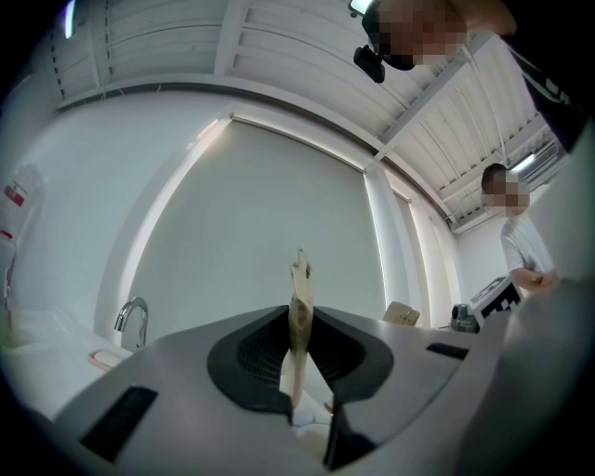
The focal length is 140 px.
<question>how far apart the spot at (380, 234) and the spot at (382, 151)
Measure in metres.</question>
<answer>1.03</answer>
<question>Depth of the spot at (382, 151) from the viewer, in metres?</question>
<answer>1.33</answer>
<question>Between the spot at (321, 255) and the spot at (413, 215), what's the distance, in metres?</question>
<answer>1.88</answer>
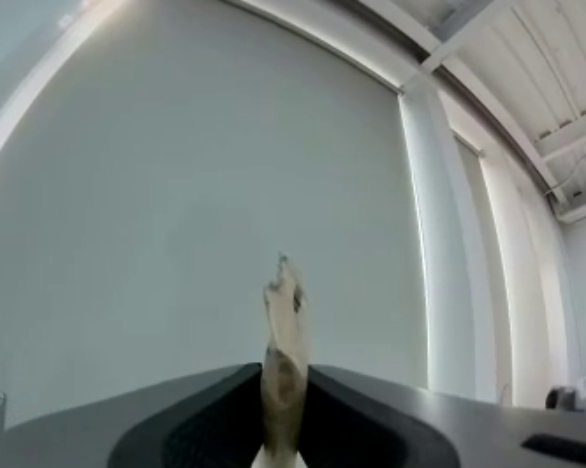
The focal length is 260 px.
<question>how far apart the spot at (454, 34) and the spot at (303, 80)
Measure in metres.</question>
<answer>1.05</answer>
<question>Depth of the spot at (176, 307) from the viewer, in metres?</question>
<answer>0.58</answer>
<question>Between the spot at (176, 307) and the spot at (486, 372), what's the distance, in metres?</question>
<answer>1.18</answer>
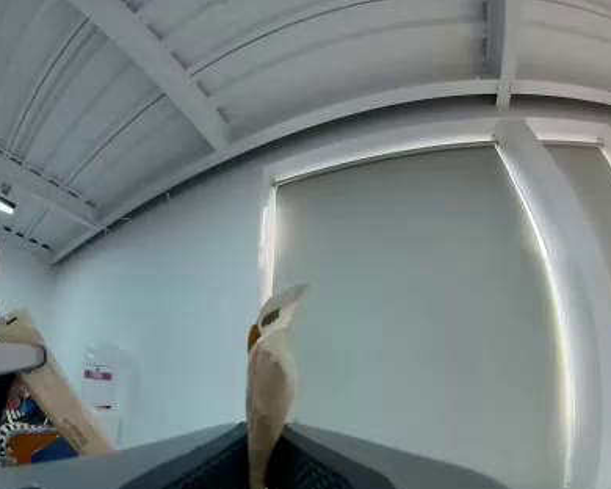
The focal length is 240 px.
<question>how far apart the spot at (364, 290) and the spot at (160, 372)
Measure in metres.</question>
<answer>1.34</answer>
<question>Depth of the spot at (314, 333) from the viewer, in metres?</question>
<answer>1.18</answer>
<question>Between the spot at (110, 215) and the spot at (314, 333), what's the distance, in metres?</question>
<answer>2.34</answer>
